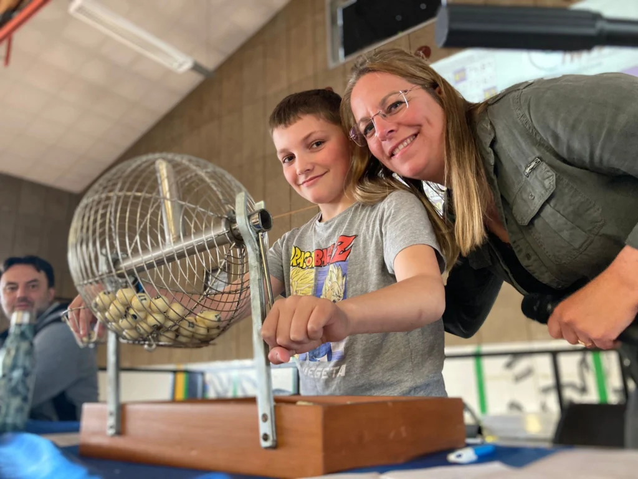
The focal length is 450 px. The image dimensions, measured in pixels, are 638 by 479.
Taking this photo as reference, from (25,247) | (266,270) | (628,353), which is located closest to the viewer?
(628,353)

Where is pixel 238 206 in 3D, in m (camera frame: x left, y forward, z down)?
(0.09, 0.49, -0.03)

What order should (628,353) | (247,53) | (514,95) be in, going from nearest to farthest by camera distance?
(628,353) → (514,95) → (247,53)

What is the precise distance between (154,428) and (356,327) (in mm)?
263

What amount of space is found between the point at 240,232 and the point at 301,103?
27 centimetres

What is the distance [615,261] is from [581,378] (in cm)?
13

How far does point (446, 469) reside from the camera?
1.16ft

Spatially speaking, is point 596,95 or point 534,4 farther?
point 596,95

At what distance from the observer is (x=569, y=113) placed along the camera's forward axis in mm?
546

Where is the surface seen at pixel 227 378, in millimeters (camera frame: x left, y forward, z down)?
(142, 704, 215)

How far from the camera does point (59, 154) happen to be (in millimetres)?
1148

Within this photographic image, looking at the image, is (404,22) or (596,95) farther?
(404,22)

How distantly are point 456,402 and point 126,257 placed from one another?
0.44 m

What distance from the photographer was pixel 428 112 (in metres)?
0.65

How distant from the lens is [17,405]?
0.85 m

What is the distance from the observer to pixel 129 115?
106 cm

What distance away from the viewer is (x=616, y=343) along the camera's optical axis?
1.41ft

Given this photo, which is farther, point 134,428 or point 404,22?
point 404,22

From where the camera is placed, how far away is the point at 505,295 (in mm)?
674

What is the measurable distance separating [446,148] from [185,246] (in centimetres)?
38

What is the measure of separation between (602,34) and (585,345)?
0.40 meters

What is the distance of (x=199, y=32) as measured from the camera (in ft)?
3.68

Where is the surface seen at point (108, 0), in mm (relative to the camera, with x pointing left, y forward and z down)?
(608, 1309, -687)
